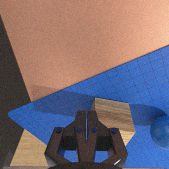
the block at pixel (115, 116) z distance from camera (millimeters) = 174
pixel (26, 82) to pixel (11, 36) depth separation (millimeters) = 36
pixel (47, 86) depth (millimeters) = 185
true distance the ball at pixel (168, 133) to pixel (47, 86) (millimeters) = 154
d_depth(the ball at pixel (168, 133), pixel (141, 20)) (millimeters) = 48
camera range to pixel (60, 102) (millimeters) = 201
